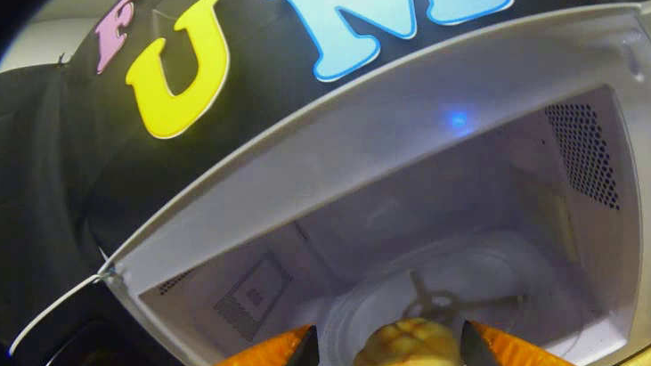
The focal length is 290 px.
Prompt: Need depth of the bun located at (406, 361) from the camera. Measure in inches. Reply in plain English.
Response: From the viewpoint of this photo, the bun located at (406, 361) is 5.1 inches away.

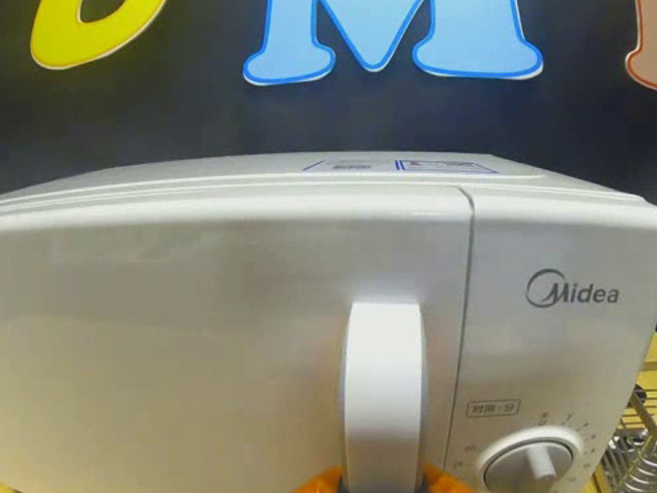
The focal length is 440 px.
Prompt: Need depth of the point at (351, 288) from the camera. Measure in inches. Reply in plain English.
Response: From the viewpoint of this photo, the point at (351, 288) is 4.6 inches away.

